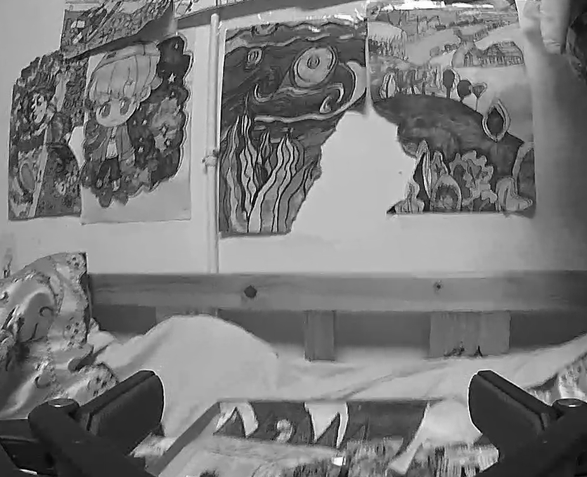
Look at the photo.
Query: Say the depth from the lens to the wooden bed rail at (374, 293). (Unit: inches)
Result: 26.8 inches
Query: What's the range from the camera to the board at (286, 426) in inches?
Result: 21.9 inches
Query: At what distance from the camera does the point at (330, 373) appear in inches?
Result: 25.7 inches
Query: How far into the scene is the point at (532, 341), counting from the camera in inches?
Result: 24.5 inches
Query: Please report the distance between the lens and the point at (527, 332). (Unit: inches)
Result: 24.6 inches
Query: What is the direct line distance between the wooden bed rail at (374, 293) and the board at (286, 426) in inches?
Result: 9.2 inches
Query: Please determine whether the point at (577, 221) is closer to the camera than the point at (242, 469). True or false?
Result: false
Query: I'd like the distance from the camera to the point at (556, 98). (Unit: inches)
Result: 25.7 inches
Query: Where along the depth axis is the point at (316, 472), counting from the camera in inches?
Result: 16.3 inches
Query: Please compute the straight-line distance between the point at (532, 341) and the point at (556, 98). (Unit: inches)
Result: 15.2 inches
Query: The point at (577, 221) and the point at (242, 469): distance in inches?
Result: 23.8 inches
